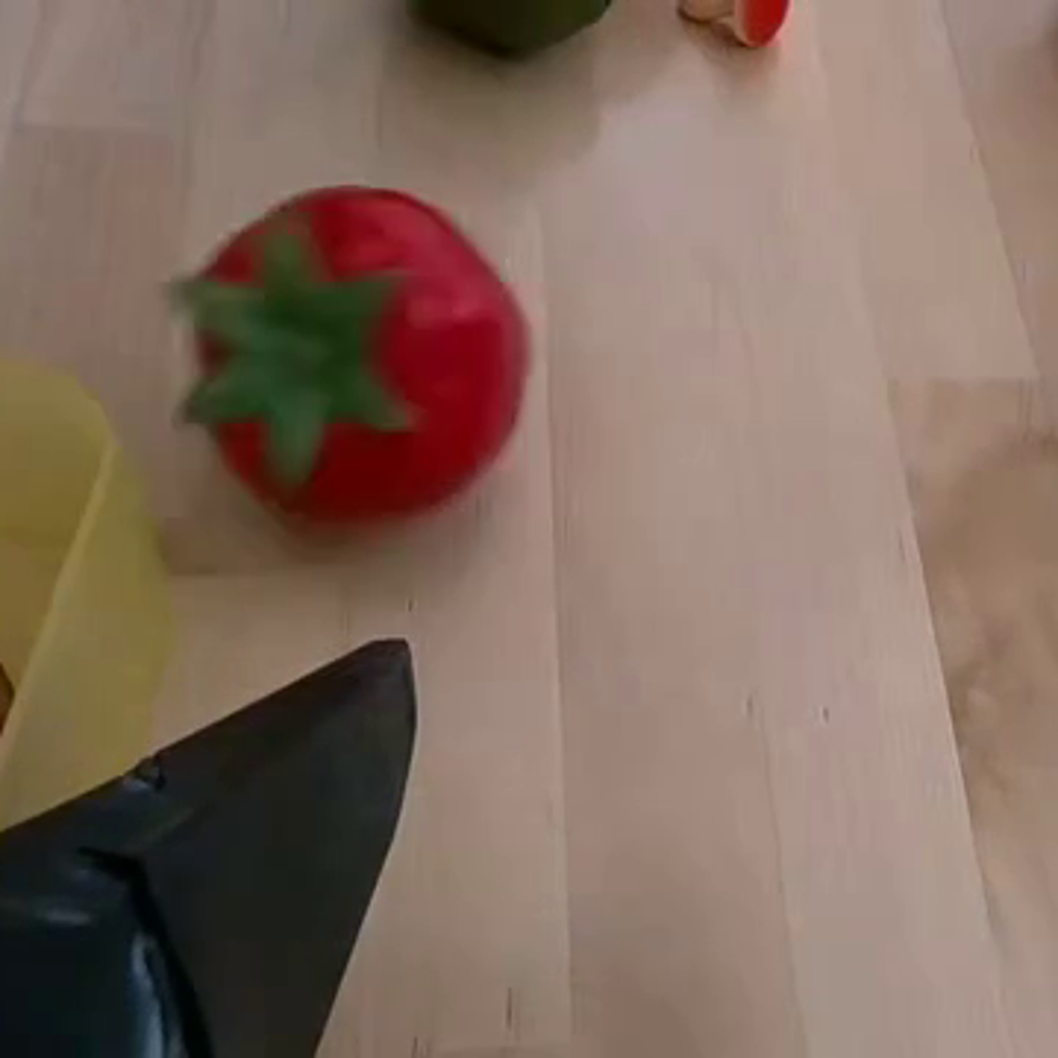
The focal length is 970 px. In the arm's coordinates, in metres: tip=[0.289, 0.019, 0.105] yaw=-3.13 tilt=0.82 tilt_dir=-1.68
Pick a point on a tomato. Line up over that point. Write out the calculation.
Tomato: pixel (362, 336)
Going straight down, the gripper lands at: (615, 848)
Offset right in the image: about -0.058 m
Offset up in the image: about 0.082 m
Image right, in the arm's axes = (cos(yaw), sin(yaw)) = (cos(-3.13), sin(-3.13)) = (-1.000, -0.012)
Image up, in the arm's axes = (-sin(yaw), cos(yaw)) = (0.012, -1.000)
Move = offset right * image right + offset up * image up = -0.058 * (-1.000, -0.012) + 0.082 * (0.012, -1.000) = (0.059, -0.081) m
Goal = tip + move = (0.289, 0.019) + (0.059, -0.081) = (0.348, -0.062) m
Distance to move = sqrt(0.059^2 + (-0.081)^2) = 0.100 m
Lined up before the move (within 0.02 m)? 0.100 >= 0.02, so no
